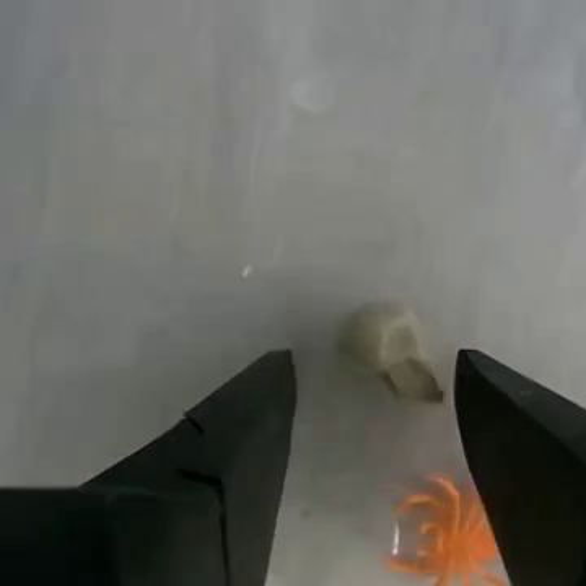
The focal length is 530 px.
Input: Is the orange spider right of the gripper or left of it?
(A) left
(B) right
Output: B
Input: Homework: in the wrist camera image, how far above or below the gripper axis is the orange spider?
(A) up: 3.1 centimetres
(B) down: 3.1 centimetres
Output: B
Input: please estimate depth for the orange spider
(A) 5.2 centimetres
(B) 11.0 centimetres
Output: B
